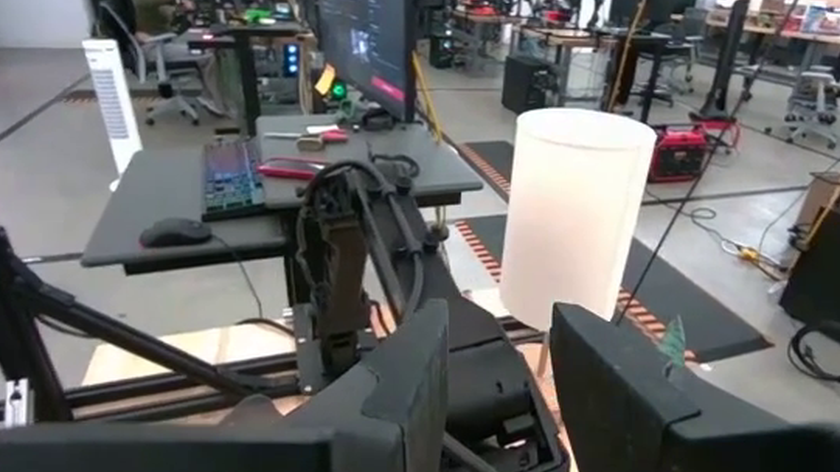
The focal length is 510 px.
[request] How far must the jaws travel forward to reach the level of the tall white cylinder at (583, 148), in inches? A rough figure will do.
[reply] ~17 in.
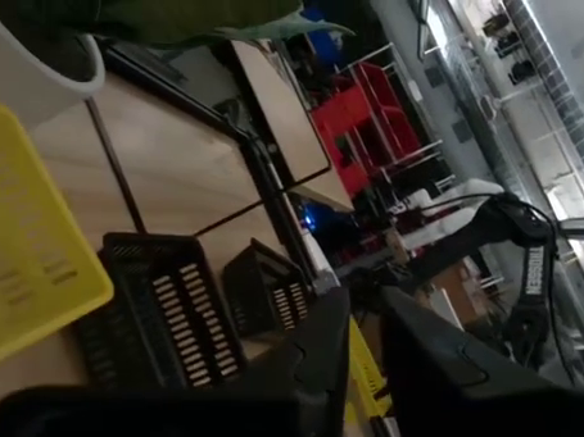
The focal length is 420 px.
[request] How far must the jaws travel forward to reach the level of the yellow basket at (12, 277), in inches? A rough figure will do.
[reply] ~4 in.
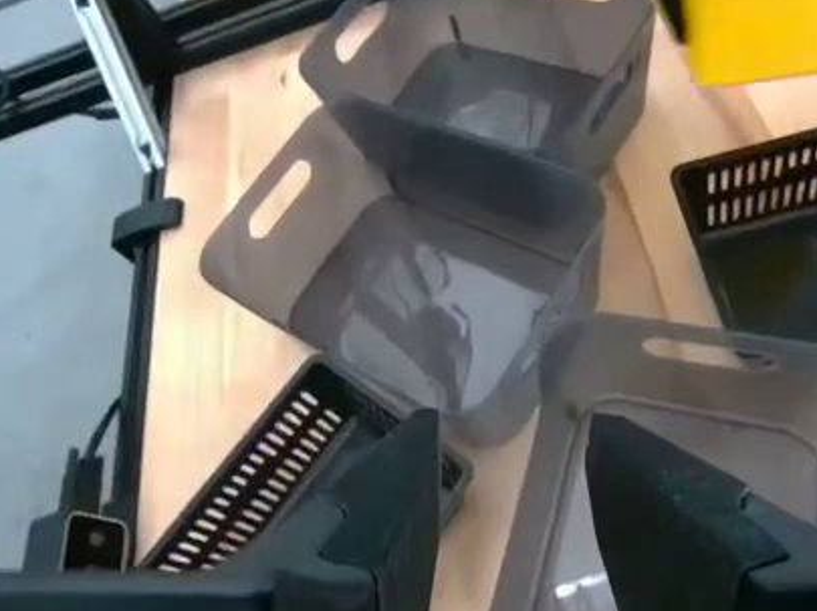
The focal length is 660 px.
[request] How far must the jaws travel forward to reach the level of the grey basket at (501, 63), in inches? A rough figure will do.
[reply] ~17 in.
